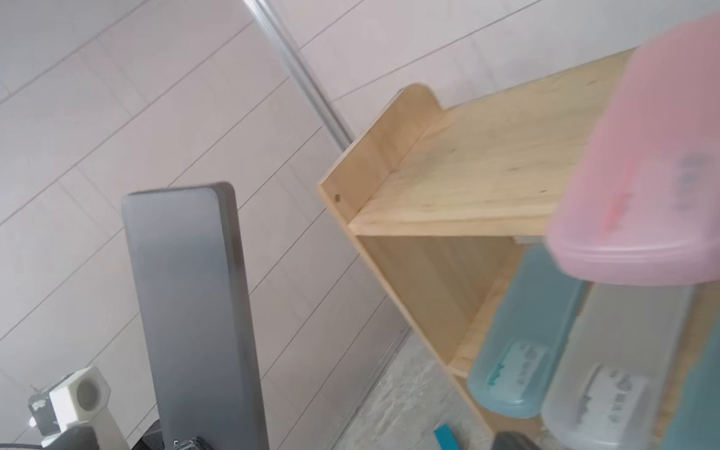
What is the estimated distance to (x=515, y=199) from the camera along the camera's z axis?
0.324 m

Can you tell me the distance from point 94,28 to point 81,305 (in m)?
0.437

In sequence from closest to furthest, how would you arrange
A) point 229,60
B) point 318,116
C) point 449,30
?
point 449,30, point 229,60, point 318,116

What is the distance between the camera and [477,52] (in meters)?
0.580

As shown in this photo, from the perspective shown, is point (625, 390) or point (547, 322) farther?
point (547, 322)

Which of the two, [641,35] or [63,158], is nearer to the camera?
[641,35]

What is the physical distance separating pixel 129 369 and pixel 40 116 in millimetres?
420

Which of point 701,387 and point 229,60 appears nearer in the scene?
point 701,387

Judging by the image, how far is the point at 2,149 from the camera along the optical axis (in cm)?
54.9

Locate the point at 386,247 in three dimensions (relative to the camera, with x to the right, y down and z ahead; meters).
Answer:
(0.025, 0.024, 0.466)

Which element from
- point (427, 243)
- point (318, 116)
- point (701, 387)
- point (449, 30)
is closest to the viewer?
point (701, 387)

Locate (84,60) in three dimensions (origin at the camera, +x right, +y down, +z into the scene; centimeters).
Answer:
(-46.3, -25.8, 61.7)

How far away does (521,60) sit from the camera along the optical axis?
55.9cm

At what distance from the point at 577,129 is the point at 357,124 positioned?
1.573 feet

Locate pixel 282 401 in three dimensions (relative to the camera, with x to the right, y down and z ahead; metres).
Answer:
(-0.167, 0.341, 0.848)

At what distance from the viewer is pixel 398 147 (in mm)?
476

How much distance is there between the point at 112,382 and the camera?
645 millimetres

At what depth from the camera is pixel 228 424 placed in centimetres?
26.6

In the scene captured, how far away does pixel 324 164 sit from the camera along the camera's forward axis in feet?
2.990

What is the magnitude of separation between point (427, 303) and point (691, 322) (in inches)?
9.00

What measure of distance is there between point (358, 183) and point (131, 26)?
0.538m

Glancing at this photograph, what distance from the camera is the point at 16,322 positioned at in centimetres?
56.0

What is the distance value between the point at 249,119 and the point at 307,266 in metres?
0.314
